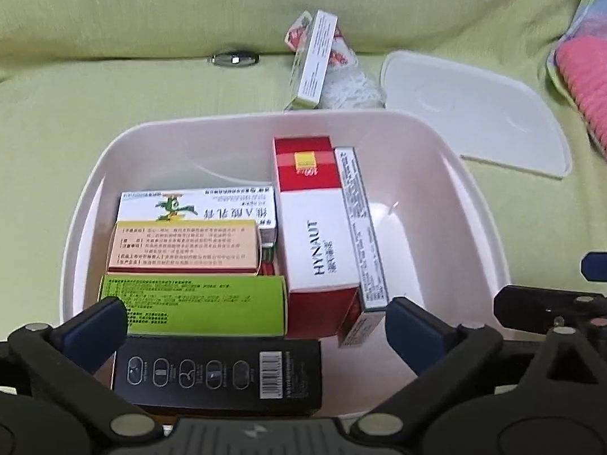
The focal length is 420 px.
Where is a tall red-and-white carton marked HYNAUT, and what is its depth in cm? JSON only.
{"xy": [318, 262], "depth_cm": 26.5}
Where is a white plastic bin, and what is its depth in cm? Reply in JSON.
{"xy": [440, 246], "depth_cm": 32.6}
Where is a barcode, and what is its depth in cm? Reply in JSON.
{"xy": [271, 361], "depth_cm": 23.7}
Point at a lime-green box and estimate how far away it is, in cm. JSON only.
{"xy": [161, 304], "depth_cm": 25.8}
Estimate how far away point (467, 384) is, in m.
0.071
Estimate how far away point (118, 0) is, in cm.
52.6
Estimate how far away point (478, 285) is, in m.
0.265
